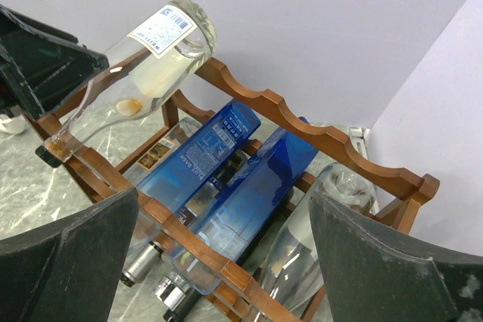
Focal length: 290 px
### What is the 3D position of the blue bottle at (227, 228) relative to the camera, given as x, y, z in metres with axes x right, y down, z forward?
(-0.008, 0.083, 0.350)

